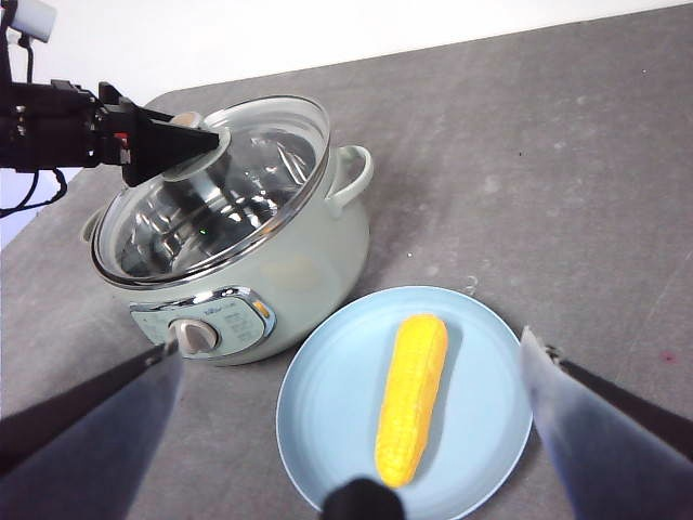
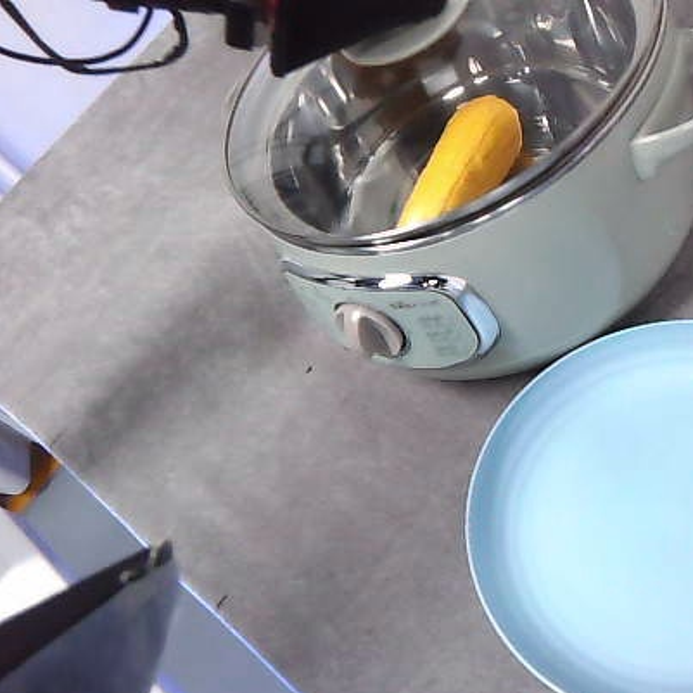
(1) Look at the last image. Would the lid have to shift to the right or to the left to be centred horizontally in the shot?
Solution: Left
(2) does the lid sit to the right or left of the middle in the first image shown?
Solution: Left
